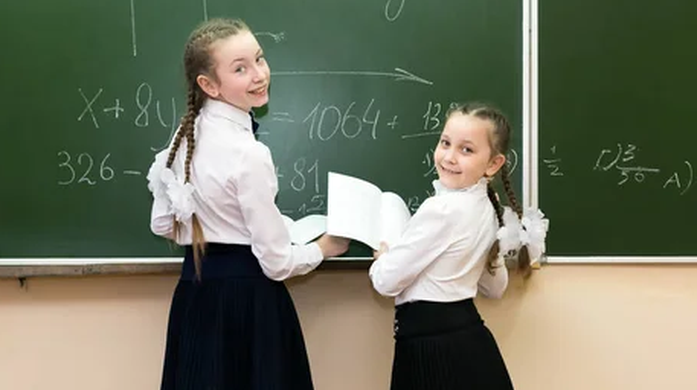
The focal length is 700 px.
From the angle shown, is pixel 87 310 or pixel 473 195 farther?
pixel 87 310

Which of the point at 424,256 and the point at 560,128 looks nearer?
the point at 424,256

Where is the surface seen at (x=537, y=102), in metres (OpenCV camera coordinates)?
(0.58, -0.28, 2.16)

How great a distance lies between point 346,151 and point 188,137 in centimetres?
53

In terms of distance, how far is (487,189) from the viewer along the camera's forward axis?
1.91 metres

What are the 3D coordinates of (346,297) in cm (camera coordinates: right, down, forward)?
(-1, 32, 219)

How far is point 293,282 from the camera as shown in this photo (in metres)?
2.17

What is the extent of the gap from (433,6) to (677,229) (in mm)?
1018

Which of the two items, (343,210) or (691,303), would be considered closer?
(343,210)

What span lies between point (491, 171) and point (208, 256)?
772 mm

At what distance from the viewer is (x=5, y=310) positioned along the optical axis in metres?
2.13

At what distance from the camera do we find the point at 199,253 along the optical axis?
1.82 metres

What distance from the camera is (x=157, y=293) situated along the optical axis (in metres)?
2.16

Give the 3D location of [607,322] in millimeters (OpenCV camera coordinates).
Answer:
(810, 398, 2231)

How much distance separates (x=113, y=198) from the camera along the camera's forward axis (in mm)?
2095

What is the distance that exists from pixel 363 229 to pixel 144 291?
758 mm

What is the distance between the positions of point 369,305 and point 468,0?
0.98m

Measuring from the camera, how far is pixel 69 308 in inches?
84.4

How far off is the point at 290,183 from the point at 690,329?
133 centimetres

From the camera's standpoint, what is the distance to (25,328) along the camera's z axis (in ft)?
7.01

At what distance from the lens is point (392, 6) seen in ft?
7.00
